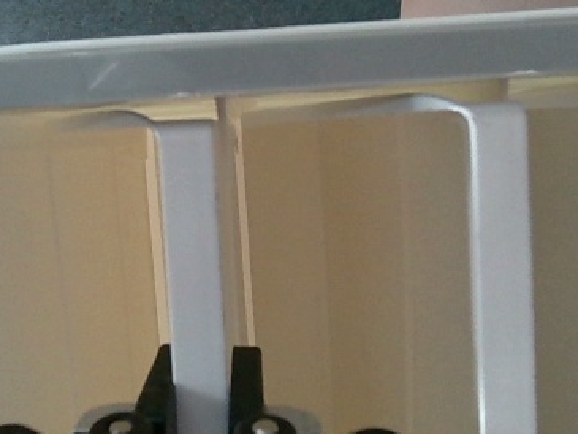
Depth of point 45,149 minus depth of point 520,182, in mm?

41 mm

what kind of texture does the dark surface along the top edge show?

It has a fine speckled texture.

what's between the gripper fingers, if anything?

a pale grey upright bar

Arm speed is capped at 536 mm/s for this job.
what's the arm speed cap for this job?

The arm speed cap is 536 mm/s.

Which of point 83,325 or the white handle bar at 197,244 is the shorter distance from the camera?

the white handle bar at 197,244

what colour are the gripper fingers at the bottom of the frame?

The gripper fingers are black.

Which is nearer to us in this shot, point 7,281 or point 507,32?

point 507,32

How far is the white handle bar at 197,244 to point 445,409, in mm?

84 mm

